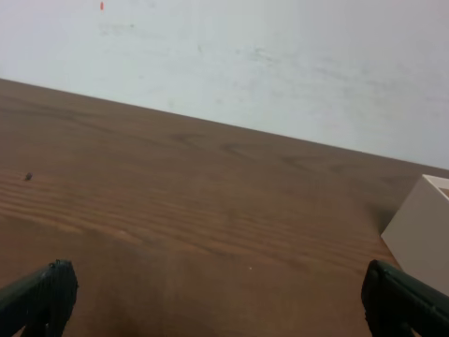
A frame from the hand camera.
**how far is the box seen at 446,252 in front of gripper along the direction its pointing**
16.8 centimeters ahead.

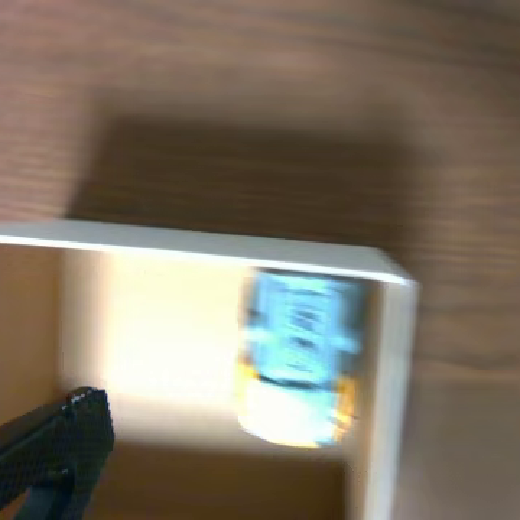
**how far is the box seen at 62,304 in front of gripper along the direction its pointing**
17.1 centimeters ahead.

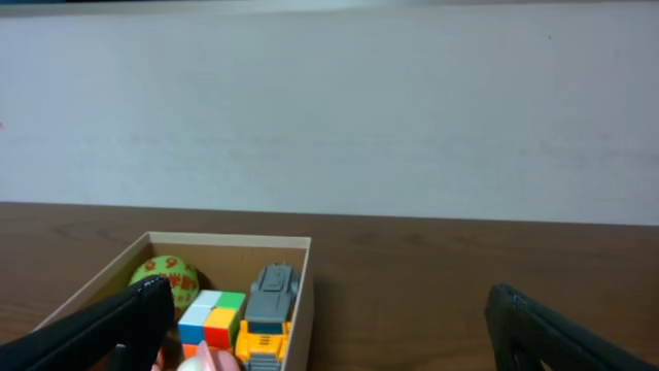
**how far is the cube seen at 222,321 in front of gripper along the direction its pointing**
15.2 centimeters ahead.

